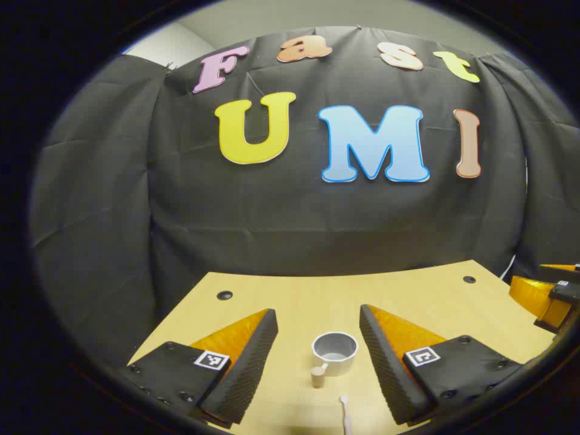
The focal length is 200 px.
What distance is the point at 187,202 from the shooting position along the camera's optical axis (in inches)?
32.25

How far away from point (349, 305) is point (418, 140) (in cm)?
71.4

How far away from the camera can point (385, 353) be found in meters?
0.067

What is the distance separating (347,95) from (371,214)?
541mm

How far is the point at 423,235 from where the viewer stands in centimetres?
63.3

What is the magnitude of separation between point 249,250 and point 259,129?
0.565 m

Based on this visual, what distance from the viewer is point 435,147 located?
1.771 feet

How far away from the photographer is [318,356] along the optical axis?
261 millimetres

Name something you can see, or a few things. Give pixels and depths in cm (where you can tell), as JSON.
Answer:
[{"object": "grey-white cup", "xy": [335, 353], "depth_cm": 31.8}, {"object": "wooden desktop", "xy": [310, 296], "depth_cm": 60.1}, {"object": "toothbrush", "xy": [346, 417]}]

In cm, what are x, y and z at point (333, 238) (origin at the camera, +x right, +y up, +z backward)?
(16.4, -9.0, -71.7)

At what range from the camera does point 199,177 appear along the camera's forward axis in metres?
0.787

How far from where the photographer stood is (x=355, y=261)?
71.5 centimetres

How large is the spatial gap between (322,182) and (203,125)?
2.054 feet

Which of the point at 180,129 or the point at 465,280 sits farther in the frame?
the point at 180,129

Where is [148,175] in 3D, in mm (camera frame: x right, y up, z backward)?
(-799, 266, -842)

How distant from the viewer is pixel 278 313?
52.0cm

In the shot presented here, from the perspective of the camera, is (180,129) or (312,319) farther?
(180,129)

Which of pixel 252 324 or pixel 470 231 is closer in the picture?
pixel 252 324
